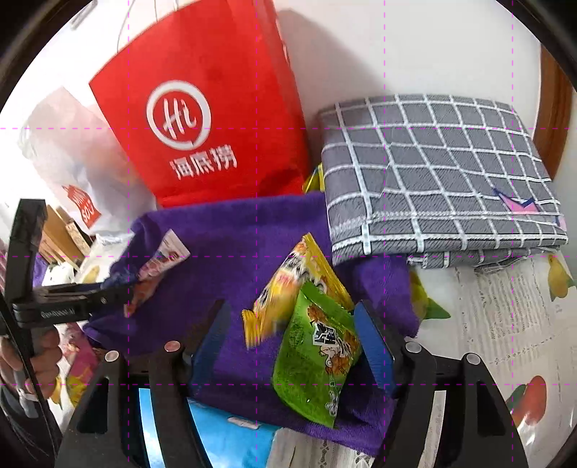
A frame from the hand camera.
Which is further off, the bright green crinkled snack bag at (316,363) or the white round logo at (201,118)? white round logo
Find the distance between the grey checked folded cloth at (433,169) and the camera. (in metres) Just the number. 0.19
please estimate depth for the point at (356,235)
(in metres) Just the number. 0.16
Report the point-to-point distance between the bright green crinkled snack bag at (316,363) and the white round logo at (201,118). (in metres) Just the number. 0.23
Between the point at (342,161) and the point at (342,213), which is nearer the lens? point at (342,213)
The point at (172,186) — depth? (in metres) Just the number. 0.27
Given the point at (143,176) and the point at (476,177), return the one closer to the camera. point at (476,177)
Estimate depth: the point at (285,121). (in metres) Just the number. 0.19
